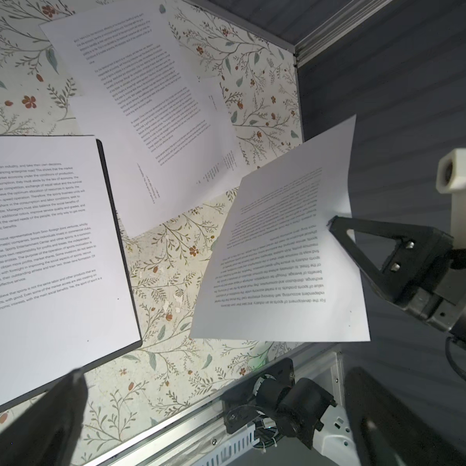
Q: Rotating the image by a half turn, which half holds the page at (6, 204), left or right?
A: right
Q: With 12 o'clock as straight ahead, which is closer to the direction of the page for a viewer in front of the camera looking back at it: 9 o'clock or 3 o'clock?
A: 3 o'clock
